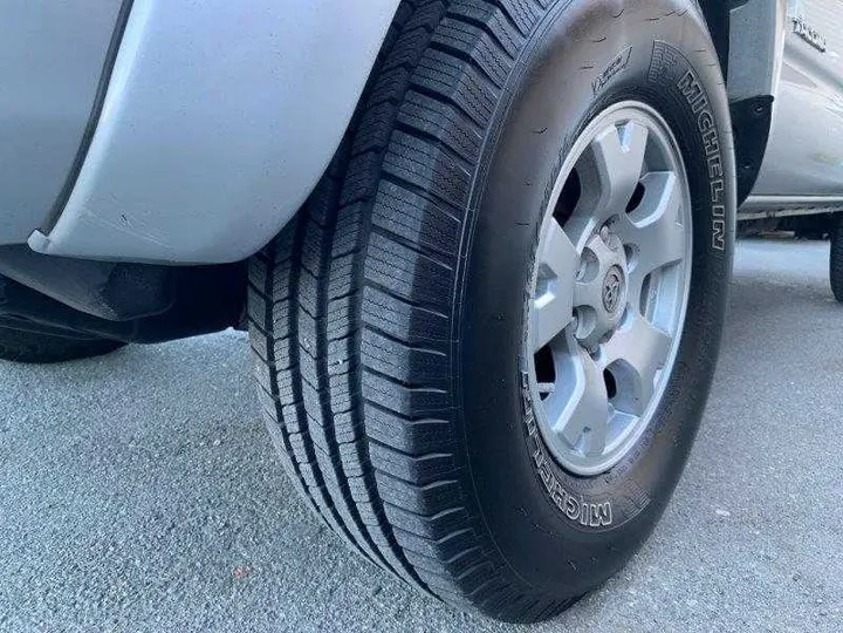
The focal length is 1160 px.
Q: What length does the wheel hub at 610,288 have?
A: ~0.42 m
Q: what is distance of the wheel hub at 610,288 to the camera
A: ~1.30 m
